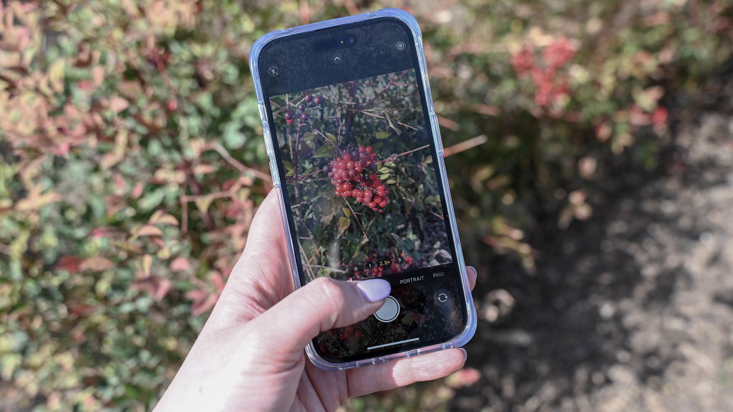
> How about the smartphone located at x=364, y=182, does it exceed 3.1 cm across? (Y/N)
Y.
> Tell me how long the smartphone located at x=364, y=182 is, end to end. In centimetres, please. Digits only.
14.8
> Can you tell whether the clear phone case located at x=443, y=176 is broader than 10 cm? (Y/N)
N.
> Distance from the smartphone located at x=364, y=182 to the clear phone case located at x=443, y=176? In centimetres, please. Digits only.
3.5
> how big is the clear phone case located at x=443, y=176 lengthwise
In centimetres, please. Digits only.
14.7
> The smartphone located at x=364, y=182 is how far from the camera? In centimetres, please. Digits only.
24.8
